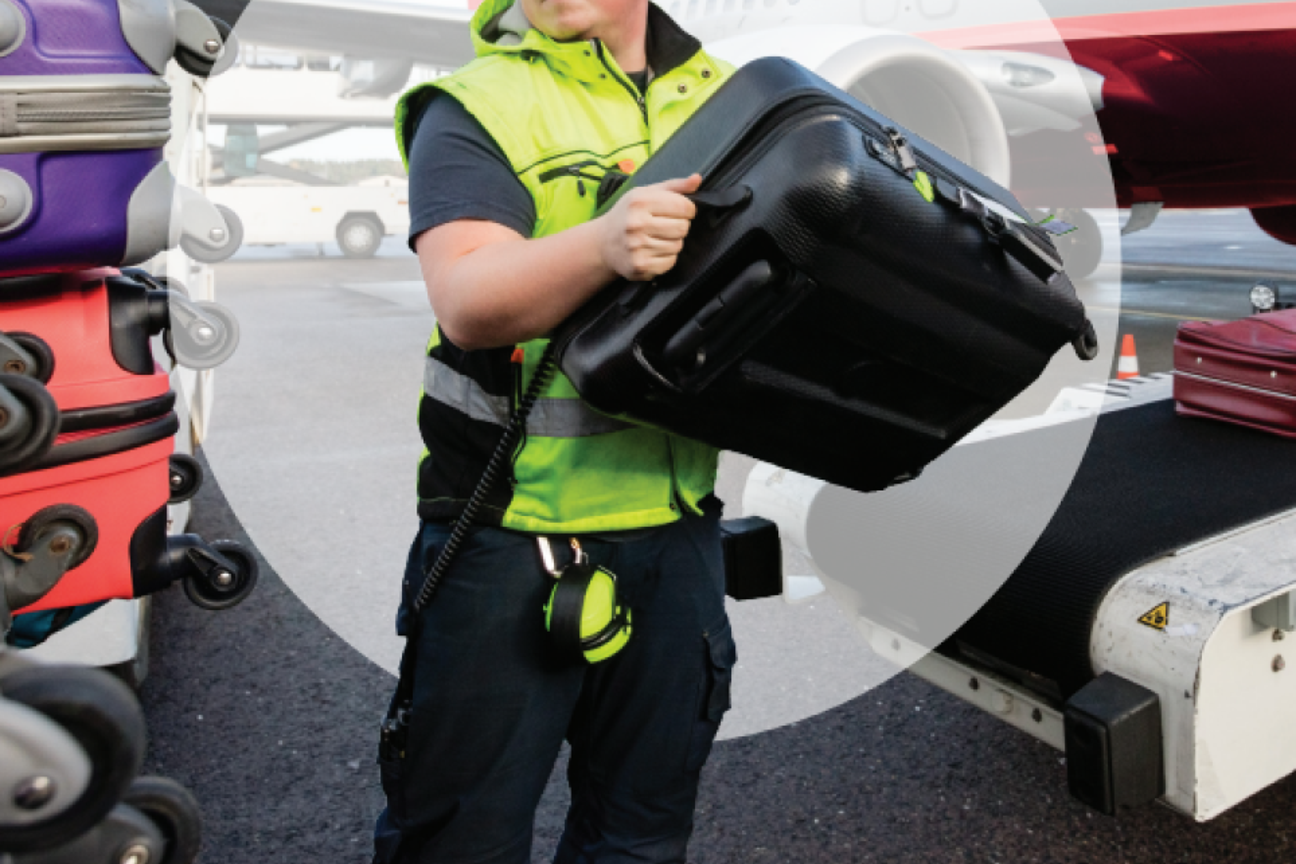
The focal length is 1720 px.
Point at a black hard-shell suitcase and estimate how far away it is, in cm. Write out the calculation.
Location: (824, 292)
Edges: (562, 324), (1078, 300)
Size in pixels = √((1078 - 562)² + (324 - 300)²) = 517 px
Real size ≈ 65.0 cm
Depth = focal length × real size / size in pixels = 1720 × 65.0 / 517 = 216.2 cm
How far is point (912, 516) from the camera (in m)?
3.133
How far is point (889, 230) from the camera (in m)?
2.096
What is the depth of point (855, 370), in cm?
226.0
